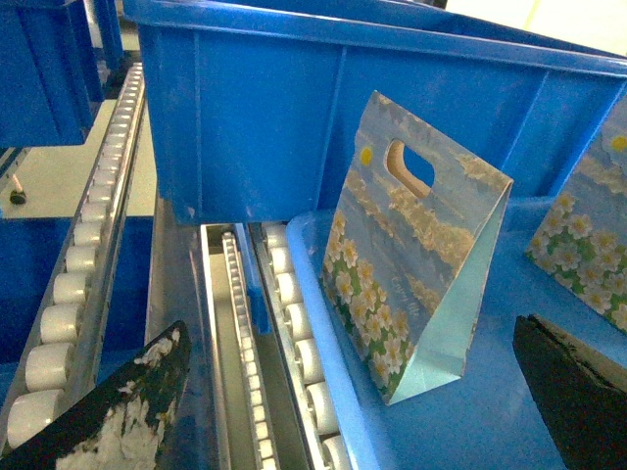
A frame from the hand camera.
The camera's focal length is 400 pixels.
closer one? point (52, 336) / the bag at (411, 255)
Answer in JSON.
Answer:
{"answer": "bag at (411, 255)"}
Give the 3D distance separating the bag at (411, 255) and the tall blue bin wall at (256, 117). Use centimetres. Round it. Answer in JSON.
Answer:
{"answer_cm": 16}
What's the spatial distance between point (36, 52) and point (382, 55), in centimetres? Round it. Answer in JSON.
Answer:
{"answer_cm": 38}
Depth estimate for point (306, 267), please. Use centimetres. Round it. Answer in JSON.
Answer:
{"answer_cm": 30}
